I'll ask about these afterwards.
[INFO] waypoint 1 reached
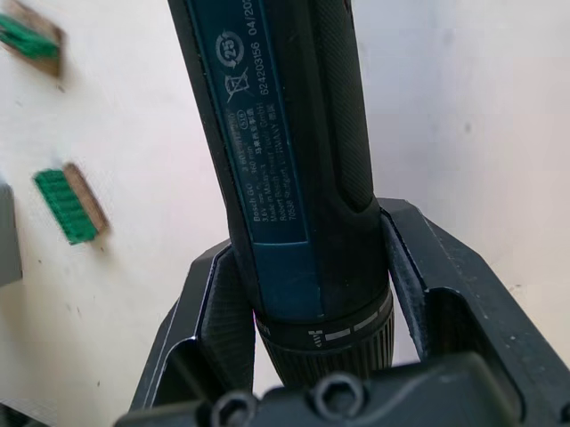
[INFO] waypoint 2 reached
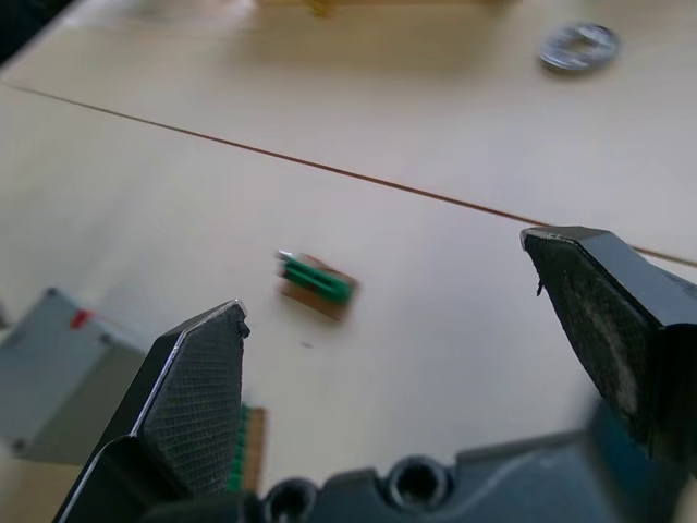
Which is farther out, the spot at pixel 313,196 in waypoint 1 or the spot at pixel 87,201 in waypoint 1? The spot at pixel 87,201 in waypoint 1.
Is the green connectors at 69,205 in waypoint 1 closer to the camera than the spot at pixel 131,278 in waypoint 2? Yep.
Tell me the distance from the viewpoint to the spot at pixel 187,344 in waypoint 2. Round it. Roughly 8 centimeters.
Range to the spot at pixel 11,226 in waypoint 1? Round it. Roughly 23 centimeters.
